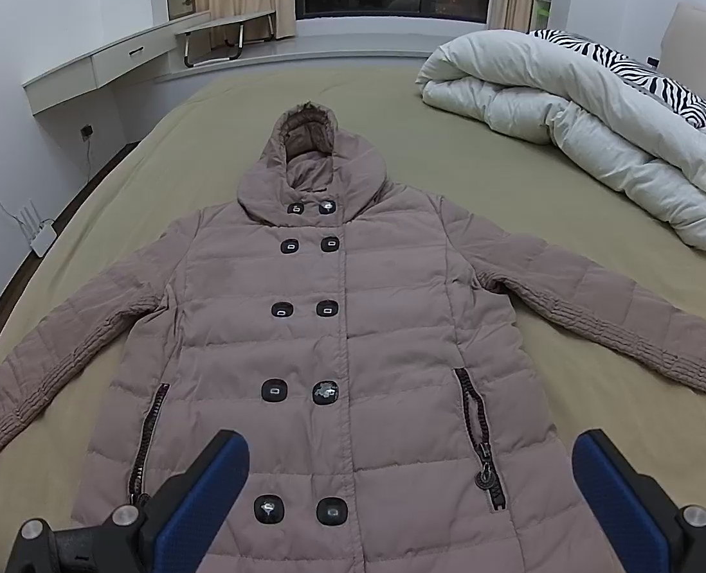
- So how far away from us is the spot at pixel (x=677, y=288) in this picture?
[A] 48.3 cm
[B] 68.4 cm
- [A]
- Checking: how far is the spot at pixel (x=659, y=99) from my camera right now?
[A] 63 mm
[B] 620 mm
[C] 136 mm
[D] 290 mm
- [B]
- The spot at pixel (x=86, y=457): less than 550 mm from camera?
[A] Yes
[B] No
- [A]
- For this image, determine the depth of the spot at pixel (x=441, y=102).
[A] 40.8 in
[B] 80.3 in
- [A]
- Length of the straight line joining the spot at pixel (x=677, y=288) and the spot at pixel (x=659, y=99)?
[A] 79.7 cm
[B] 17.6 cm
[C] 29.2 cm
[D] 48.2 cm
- [D]
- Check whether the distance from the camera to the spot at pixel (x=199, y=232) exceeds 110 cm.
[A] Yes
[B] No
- [B]
